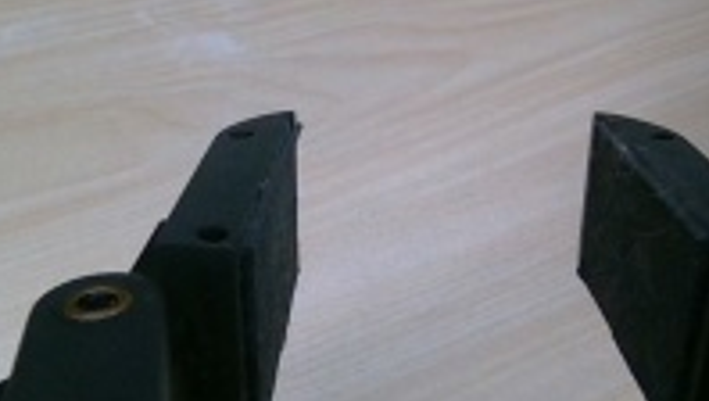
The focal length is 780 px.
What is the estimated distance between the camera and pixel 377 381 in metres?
0.213

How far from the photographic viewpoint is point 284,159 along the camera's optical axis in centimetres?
10.2

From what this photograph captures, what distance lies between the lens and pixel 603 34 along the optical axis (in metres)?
0.311

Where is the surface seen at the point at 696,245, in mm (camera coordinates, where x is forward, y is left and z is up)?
(79, -36, -5)

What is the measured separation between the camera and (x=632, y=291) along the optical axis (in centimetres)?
9.7

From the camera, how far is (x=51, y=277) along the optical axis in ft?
0.722

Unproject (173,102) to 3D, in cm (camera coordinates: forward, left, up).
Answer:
(26.3, 6.0, 3.3)

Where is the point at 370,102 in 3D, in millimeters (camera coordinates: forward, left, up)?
(273, -6, 35)

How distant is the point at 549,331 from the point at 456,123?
0.082 m

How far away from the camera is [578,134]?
276 millimetres

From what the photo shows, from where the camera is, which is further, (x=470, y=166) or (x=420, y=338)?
(x=470, y=166)

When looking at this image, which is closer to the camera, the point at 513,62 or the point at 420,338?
the point at 420,338

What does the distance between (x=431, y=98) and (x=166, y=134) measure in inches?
3.64

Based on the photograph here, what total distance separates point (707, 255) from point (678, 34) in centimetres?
27.0

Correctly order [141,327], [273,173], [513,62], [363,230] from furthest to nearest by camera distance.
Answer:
[513,62] → [363,230] → [273,173] → [141,327]

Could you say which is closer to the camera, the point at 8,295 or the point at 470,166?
the point at 8,295

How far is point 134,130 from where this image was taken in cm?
25.4

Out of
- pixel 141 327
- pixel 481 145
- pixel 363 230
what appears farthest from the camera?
pixel 481 145

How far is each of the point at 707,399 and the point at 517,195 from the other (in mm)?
175

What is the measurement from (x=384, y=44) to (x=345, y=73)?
0.022 meters

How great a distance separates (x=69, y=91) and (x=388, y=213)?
0.113m

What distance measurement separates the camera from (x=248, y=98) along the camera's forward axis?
26.7 centimetres

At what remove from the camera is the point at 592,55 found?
0.991 ft
